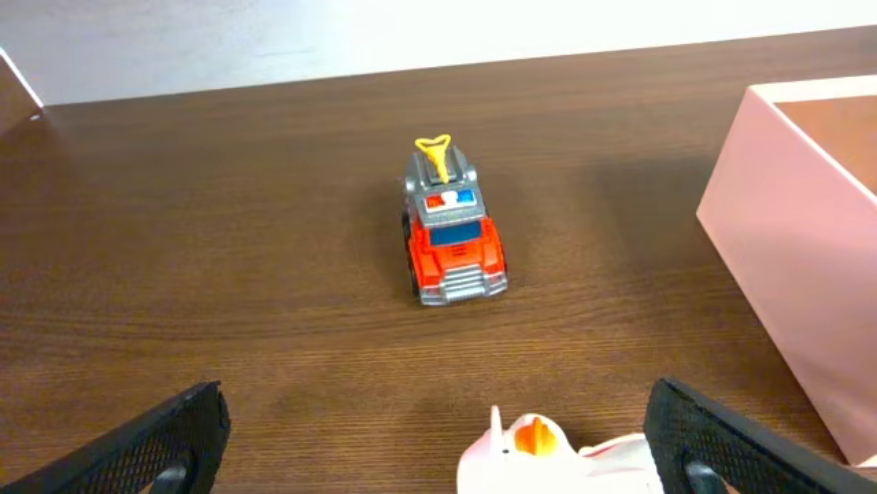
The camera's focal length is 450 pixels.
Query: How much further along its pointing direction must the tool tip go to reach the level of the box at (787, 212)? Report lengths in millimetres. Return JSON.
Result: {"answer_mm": 151}
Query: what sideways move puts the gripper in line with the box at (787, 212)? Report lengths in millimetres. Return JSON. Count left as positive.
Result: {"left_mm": -187}
